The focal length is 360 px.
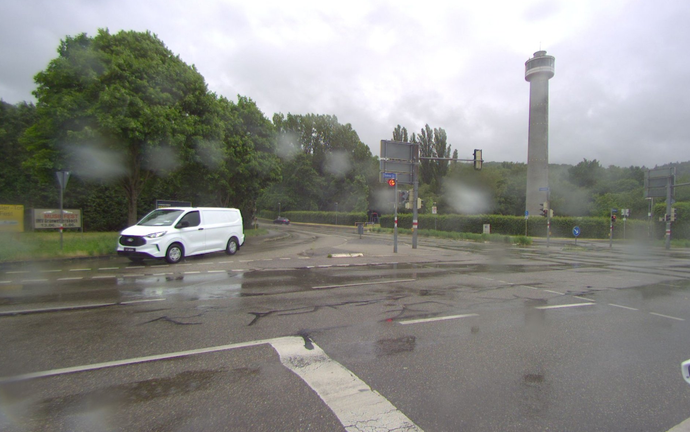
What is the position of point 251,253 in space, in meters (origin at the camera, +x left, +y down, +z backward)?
(3.91, 1.49, -15.10)

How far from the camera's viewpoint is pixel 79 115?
18.0 meters

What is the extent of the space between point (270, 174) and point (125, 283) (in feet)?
43.7

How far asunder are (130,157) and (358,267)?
58.4ft

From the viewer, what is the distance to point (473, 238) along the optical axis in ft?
109

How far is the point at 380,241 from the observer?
23.0 metres

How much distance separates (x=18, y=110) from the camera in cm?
3731

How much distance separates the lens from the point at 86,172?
877 inches

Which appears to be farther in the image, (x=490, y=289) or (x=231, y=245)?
(x=231, y=245)

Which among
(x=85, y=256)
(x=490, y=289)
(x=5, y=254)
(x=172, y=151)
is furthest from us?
(x=172, y=151)

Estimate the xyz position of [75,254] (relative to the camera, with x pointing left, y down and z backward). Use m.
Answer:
(9.72, 1.33, -13.15)

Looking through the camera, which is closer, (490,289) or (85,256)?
(490,289)

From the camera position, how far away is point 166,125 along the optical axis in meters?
19.0

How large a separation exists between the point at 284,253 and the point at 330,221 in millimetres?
62192

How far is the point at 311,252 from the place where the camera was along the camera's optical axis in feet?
49.2

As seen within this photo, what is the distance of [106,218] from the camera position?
37162mm

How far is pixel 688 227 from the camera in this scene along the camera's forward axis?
37.9 meters

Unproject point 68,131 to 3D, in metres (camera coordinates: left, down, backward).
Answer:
(12.79, -3.77, -16.95)

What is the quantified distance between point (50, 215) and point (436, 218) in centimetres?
4736

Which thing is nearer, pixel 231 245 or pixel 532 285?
pixel 532 285

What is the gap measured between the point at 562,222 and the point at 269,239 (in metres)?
39.6

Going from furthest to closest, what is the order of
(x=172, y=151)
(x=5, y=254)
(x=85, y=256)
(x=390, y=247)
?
(x=172, y=151) → (x=390, y=247) → (x=85, y=256) → (x=5, y=254)

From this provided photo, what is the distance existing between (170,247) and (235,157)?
1658cm
